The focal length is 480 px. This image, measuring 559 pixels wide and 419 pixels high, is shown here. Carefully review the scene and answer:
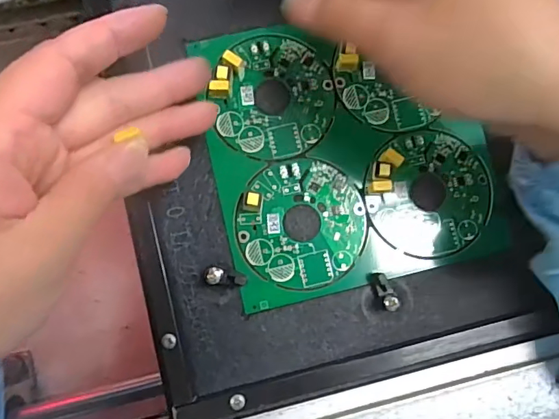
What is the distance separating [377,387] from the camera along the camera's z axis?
23.8cm

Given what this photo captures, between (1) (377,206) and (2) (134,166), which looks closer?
(2) (134,166)

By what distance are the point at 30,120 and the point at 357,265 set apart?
16.0 cm

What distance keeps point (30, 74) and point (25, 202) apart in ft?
0.144

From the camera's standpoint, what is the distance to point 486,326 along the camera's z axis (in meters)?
0.243

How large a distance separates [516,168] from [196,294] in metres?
0.164

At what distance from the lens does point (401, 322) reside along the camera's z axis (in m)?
0.244

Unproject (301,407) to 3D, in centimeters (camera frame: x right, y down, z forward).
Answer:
(1.1, 9.7, 23.6)

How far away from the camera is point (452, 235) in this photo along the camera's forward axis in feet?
0.822

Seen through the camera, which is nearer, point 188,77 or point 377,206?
point 188,77

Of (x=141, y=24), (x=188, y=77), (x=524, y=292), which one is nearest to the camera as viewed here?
(x=141, y=24)

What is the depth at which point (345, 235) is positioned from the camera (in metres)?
0.250

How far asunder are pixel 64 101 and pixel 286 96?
0.116m

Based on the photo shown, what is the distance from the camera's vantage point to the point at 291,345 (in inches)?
9.59

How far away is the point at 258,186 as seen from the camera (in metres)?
0.251

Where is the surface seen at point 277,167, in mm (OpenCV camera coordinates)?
(-1, -22, 253)

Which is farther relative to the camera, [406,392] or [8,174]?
[406,392]

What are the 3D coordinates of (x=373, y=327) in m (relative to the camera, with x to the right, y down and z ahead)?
(0.048, 0.060, 0.244)

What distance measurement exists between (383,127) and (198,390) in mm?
165

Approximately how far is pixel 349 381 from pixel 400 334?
0.035m

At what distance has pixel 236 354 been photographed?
243 millimetres

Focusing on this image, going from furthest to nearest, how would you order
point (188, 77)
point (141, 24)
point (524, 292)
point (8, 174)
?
point (524, 292) > point (188, 77) > point (141, 24) > point (8, 174)

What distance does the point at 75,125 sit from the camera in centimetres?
18.9
